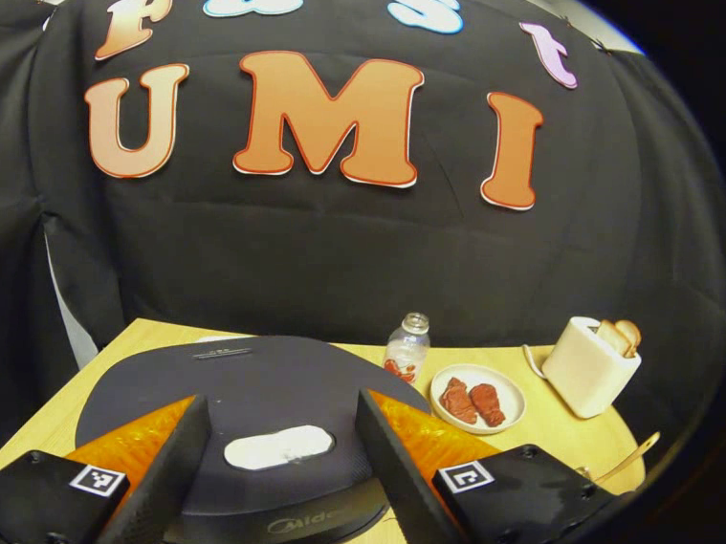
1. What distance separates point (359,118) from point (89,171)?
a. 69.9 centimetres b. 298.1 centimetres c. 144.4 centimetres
a. 69.9 centimetres
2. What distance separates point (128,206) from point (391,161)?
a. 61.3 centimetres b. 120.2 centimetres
a. 61.3 centimetres
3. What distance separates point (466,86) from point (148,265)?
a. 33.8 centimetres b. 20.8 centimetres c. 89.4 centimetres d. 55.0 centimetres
c. 89.4 centimetres
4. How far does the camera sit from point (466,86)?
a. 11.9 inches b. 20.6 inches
b. 20.6 inches
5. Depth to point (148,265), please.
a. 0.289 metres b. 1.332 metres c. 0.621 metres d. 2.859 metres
c. 0.621 metres
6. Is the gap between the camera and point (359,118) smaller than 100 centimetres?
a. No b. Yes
b. Yes
